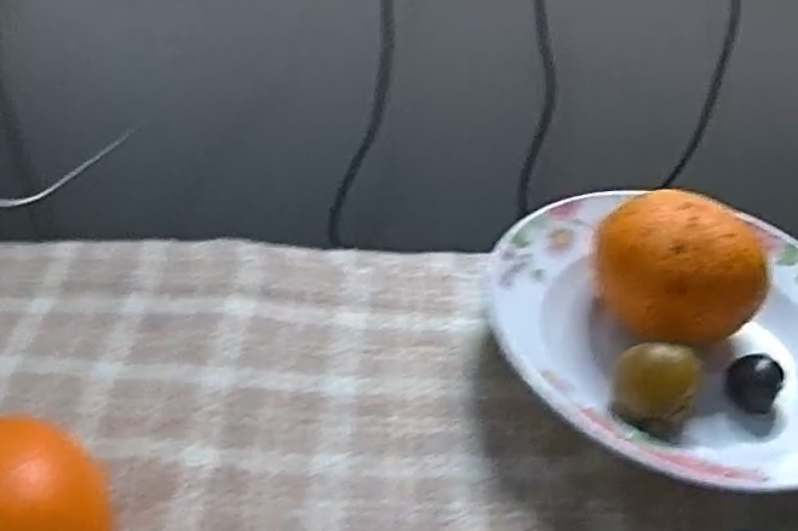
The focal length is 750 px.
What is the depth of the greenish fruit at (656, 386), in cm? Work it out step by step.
True size ≈ 3.2 cm
Edge pixels: (611, 375), (694, 397)
Size in the image = √((694 - 611)² + (397 - 375)²) = 86 px
Depth = focal length × true size / size in the image = 750 × 3.2 / 86 = 27.9 cm
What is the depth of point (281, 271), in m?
0.319
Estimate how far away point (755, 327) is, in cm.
32.8
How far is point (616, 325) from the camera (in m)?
0.316
